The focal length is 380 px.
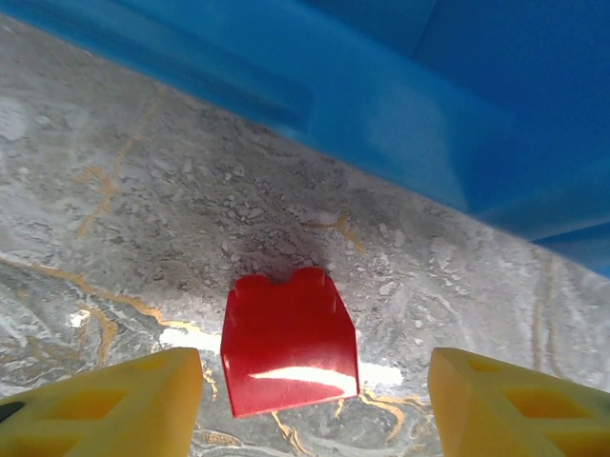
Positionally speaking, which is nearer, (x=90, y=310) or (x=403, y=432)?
(x=90, y=310)

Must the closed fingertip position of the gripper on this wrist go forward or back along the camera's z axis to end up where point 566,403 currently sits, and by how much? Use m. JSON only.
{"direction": "back", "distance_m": 0.028}

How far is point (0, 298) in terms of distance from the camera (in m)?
0.104

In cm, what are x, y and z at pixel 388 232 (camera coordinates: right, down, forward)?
(2.4, 0.1, 11.4)

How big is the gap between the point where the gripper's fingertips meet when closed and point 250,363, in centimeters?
1.6

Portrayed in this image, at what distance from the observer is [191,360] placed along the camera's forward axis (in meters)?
0.086

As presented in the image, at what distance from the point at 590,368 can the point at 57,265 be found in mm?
187

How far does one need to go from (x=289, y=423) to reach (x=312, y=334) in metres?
0.058

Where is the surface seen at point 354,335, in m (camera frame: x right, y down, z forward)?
(0.011, 0.027, 0.094)

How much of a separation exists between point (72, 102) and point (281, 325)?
76 mm

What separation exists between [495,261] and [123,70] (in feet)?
0.400

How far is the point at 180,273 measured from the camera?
0.358 ft

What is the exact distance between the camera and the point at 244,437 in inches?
5.09

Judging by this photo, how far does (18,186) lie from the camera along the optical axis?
0.096 meters

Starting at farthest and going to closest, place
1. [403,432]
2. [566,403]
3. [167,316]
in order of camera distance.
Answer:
[403,432] > [167,316] > [566,403]

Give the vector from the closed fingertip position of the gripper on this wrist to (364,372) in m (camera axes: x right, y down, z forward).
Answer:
(0.018, 0.014, 0.035)

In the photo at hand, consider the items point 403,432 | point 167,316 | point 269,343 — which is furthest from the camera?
point 403,432

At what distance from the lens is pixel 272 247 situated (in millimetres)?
111

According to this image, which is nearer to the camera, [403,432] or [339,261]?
[339,261]

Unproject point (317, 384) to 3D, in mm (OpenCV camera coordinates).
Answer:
(2, 38, 91)

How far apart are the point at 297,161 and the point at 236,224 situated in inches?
0.98

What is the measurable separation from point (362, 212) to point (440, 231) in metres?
0.026

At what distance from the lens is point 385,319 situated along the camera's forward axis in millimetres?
123

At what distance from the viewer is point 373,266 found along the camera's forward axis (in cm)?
11.7

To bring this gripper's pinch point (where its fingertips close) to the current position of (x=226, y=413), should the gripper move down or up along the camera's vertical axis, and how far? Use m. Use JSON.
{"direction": "down", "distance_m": 0.027}

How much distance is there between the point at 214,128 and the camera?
0.099 m

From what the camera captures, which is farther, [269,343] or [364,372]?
[364,372]
